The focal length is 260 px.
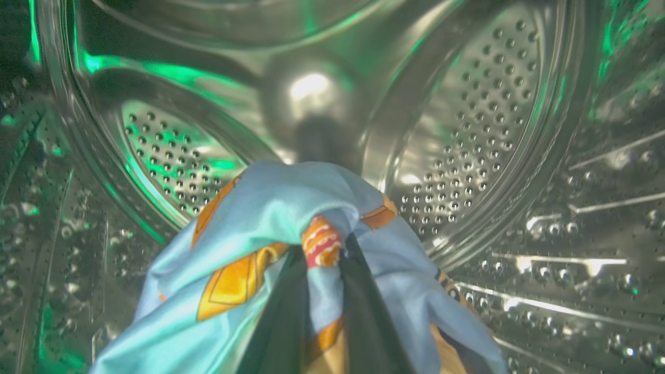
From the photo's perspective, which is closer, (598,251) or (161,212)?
(598,251)

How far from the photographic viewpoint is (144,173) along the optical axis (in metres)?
0.315

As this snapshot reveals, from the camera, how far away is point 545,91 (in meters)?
0.258

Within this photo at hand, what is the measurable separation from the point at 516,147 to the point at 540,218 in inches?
3.29

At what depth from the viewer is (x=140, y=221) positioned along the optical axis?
30.9 cm

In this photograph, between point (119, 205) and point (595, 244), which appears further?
point (119, 205)

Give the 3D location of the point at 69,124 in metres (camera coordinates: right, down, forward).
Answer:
(-0.273, -0.059, 0.254)

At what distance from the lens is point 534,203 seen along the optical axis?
283 millimetres

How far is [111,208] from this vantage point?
0.937 ft

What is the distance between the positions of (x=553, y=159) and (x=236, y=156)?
36.0 centimetres

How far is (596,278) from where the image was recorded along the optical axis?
0.210 metres

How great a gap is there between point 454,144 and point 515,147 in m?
0.065

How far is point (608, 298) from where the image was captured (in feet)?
0.644

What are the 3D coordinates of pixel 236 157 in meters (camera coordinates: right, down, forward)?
(-0.119, -0.029, 0.318)

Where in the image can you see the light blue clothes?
[270,208]

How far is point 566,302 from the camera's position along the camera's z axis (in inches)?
8.72

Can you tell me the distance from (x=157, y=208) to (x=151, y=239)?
1.60 inches
